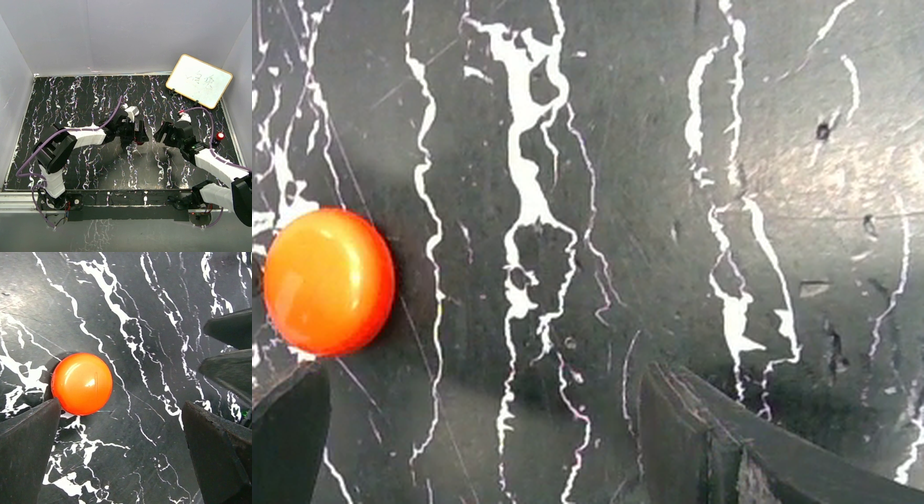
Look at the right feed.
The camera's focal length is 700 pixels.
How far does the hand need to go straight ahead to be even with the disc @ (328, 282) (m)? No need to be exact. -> approximately 0.06 metres
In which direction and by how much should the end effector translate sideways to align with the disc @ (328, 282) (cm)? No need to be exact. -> 5 centimetres left
